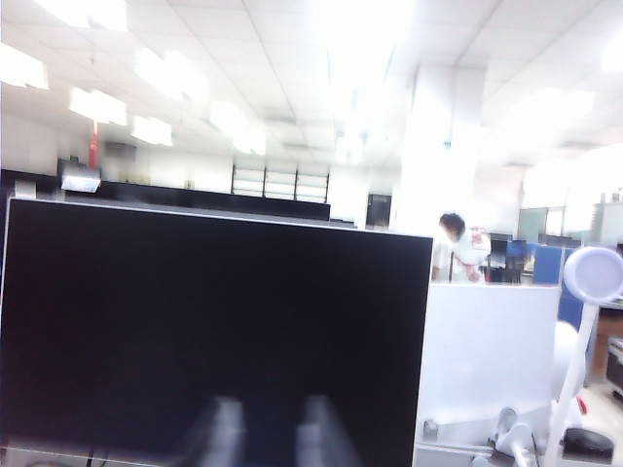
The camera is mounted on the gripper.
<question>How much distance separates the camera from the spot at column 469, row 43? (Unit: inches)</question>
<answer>Approximately 133 in</answer>
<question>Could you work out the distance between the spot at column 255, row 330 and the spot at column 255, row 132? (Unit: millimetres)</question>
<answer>Approximately 5193 mm</answer>
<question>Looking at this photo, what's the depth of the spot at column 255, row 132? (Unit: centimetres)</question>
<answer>Approximately 551 cm</answer>
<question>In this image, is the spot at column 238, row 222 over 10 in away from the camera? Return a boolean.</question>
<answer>True</answer>
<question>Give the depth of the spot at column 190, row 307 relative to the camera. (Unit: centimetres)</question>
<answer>Approximately 55 cm</answer>
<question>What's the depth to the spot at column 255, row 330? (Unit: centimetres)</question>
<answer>Approximately 55 cm</answer>
